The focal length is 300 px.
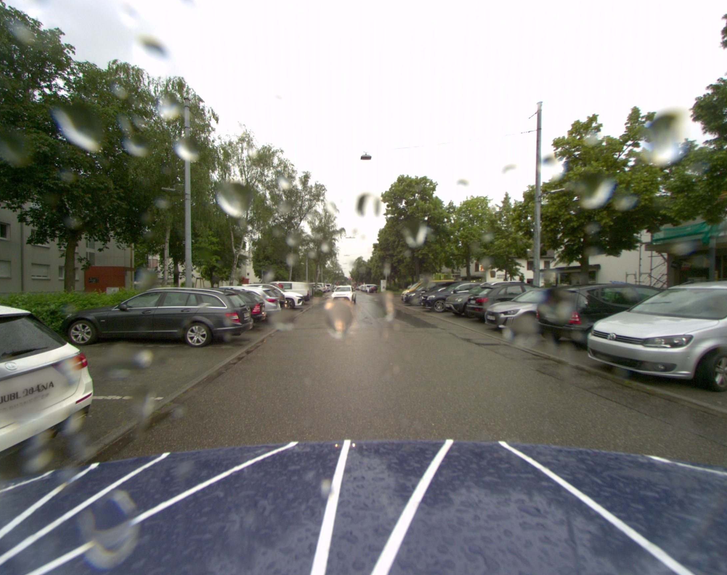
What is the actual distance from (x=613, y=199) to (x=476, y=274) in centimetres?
4100

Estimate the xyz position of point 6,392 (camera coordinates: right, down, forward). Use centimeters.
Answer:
(-268, 78, 212)

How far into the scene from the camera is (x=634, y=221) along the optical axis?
58.9 ft

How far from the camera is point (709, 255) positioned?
1816cm

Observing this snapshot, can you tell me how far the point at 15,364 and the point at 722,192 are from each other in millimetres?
18995

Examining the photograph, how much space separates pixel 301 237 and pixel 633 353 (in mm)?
33085

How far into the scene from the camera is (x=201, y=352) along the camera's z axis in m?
7.28

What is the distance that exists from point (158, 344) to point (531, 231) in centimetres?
2083

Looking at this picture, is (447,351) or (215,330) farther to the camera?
(447,351)

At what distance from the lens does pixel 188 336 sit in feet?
23.6

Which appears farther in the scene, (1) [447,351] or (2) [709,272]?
(2) [709,272]

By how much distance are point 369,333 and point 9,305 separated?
934 cm

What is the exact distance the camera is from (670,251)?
63.3ft

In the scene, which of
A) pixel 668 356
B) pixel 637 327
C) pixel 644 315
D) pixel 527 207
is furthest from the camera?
pixel 527 207

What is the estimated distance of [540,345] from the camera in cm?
871

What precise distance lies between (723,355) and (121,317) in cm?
1132

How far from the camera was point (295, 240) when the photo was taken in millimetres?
35081

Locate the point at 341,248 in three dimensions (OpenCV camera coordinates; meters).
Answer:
(-3.01, -5.12, 39.53)

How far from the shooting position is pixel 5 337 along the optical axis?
240cm

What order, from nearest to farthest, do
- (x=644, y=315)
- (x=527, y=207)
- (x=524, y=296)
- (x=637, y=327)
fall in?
(x=637, y=327), (x=644, y=315), (x=524, y=296), (x=527, y=207)

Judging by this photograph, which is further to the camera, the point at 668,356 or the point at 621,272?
the point at 621,272

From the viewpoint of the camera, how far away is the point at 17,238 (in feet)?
68.1

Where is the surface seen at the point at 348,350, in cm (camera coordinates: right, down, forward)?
(-42, 162, 776)
